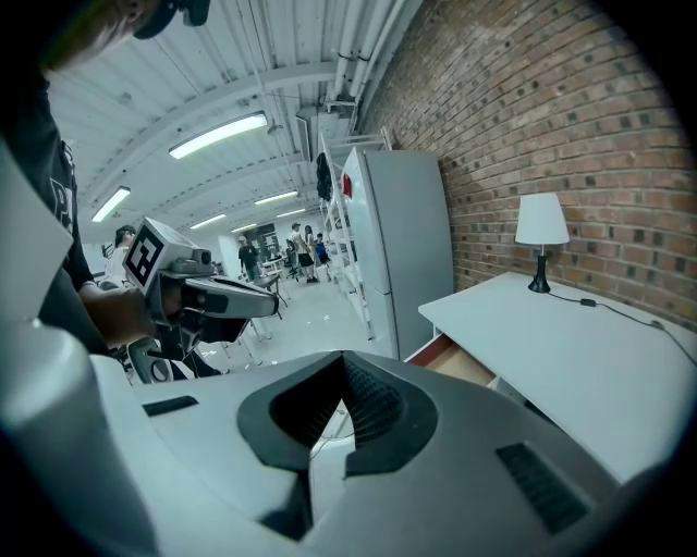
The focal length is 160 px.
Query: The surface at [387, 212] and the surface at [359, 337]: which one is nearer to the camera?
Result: surface at [387, 212]
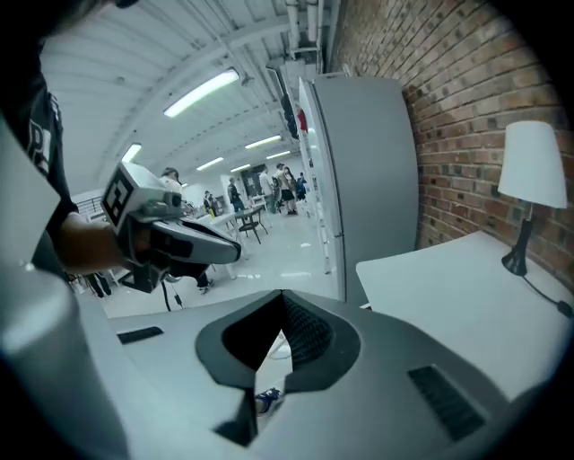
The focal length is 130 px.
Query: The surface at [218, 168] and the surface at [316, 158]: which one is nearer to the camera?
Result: surface at [316, 158]
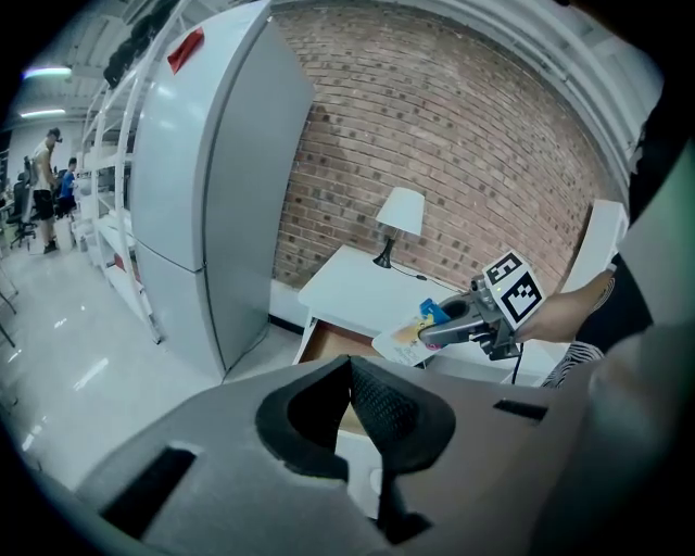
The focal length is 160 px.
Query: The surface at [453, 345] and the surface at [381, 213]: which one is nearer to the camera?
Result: surface at [453, 345]
